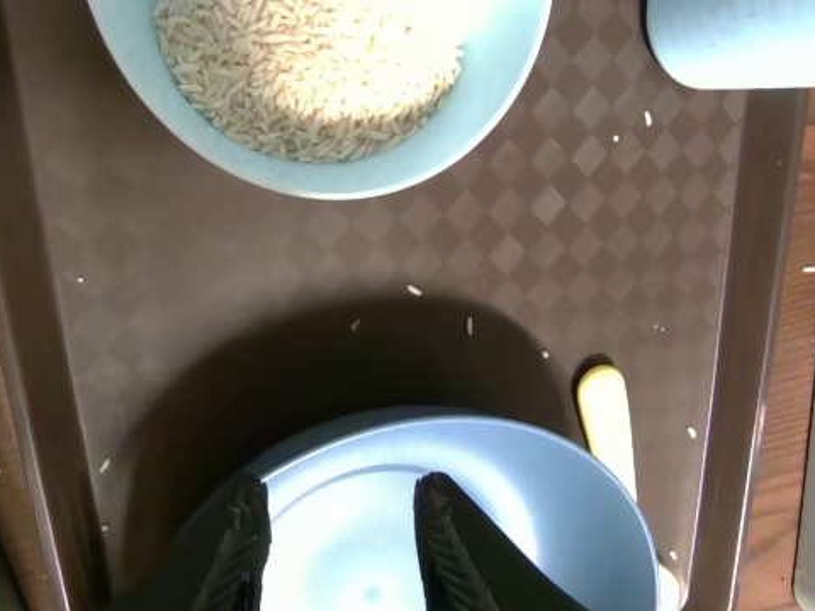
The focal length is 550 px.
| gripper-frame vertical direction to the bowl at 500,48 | up |
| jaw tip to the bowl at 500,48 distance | 13.7 centimeters |
